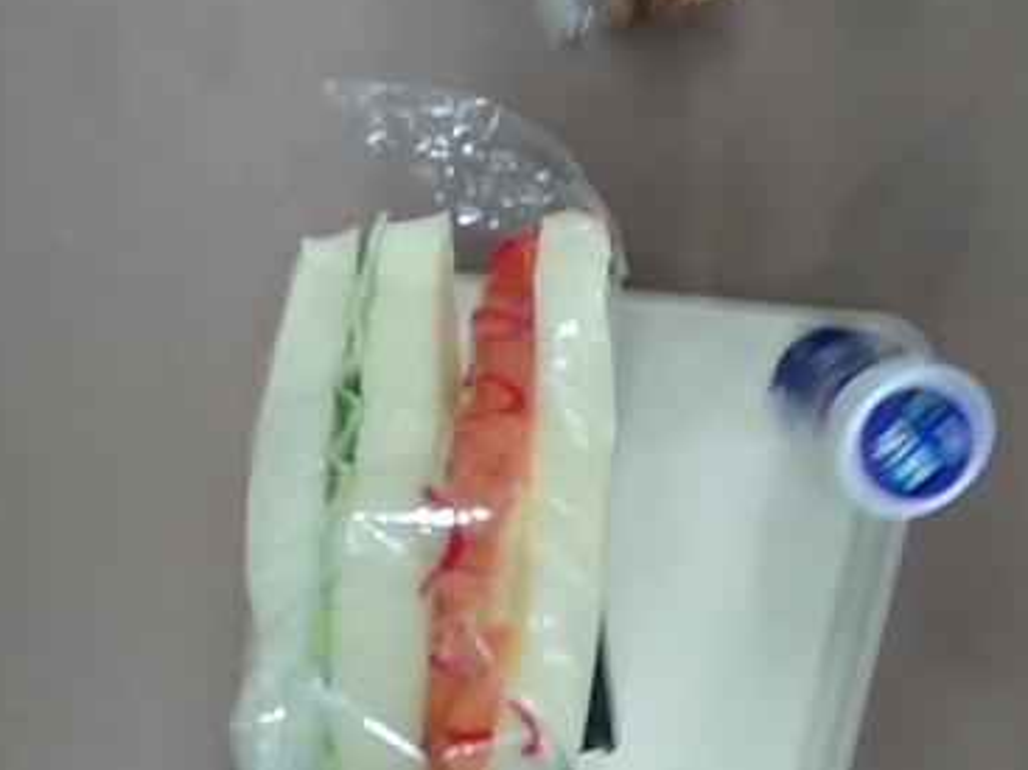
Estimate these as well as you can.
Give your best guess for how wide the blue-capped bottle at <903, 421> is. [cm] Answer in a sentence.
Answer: The width of the blue-capped bottle at <903, 421> is 4.8 cm.
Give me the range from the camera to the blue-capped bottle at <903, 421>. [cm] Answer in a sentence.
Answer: The blue-capped bottle at <903, 421> is at a depth of 37.1 cm.
